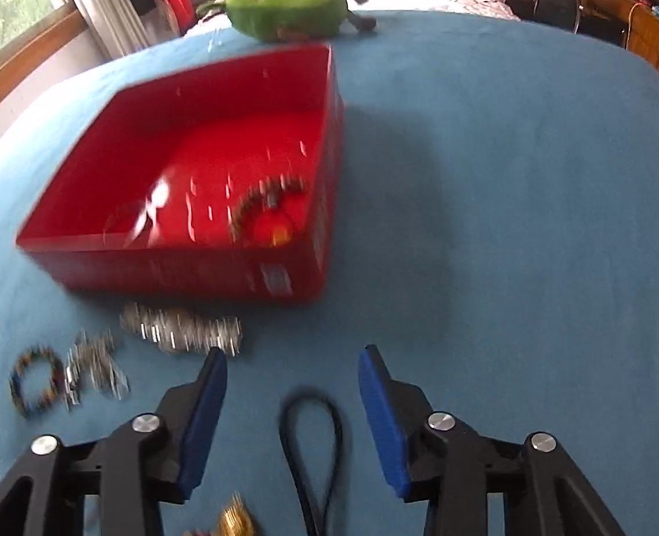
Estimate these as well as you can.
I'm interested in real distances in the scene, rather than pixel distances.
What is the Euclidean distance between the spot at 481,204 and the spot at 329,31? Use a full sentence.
The distance from the spot at 481,204 to the spot at 329,31 is 36.0 centimetres.
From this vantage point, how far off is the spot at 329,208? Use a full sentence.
The spot at 329,208 appears at a camera distance of 23.6 centimetres.
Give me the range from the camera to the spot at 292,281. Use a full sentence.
The camera is separated from the spot at 292,281 by 20.2 centimetres.
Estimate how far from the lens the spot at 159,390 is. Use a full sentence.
The spot at 159,390 lies at roughly 20.3 centimetres from the camera.
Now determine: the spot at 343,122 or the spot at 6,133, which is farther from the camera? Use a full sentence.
Between the spot at 343,122 and the spot at 6,133, the greater distance from the camera belongs to the spot at 6,133.
